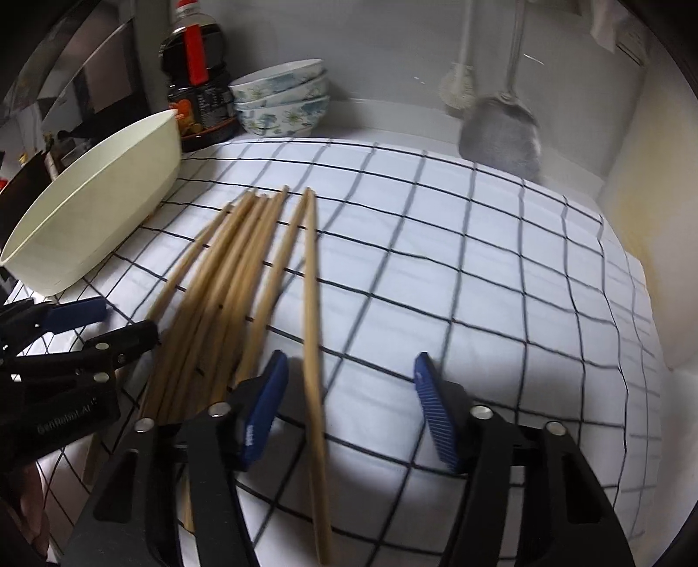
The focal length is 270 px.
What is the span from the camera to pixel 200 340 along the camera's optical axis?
0.13m

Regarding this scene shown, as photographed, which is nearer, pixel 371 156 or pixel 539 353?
pixel 539 353

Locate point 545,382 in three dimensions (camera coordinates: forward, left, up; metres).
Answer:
(0.113, -0.106, -0.046)

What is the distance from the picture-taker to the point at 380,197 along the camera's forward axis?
201 millimetres

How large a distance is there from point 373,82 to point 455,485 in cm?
40.8

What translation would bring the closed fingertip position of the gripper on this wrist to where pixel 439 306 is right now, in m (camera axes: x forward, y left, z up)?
(0.015, -0.048, 0.032)

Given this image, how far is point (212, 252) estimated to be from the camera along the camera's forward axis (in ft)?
0.55

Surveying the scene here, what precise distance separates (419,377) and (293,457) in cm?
6.5

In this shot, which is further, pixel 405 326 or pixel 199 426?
pixel 405 326

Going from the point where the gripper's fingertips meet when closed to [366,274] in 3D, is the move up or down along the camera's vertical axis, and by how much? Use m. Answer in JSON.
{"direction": "up", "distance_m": 0.050}

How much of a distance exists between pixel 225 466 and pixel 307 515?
0.06m

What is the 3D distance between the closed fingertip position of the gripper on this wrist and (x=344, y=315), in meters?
0.03

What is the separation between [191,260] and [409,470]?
185 mm

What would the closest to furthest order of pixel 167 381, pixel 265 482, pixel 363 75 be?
pixel 265 482 < pixel 167 381 < pixel 363 75

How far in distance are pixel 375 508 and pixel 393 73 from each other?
41.3 centimetres

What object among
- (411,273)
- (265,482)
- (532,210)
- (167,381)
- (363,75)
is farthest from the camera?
(363,75)

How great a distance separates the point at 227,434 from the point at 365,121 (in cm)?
37.9

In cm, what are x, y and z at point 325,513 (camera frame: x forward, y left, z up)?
(8.4, 1.0, -8.8)

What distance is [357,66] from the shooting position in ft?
0.84

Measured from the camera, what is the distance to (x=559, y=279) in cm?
15.7

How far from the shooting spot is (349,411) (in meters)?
0.11

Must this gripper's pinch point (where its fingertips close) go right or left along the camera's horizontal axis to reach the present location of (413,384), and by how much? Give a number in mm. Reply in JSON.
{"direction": "right", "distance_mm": 28}

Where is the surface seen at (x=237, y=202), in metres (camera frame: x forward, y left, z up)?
(0.208, 0.097, 0.083)

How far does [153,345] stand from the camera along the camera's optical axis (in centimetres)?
12.5

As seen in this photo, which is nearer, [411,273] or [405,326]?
[405,326]

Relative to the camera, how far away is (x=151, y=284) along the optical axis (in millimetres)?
154

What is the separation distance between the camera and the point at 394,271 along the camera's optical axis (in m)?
0.16
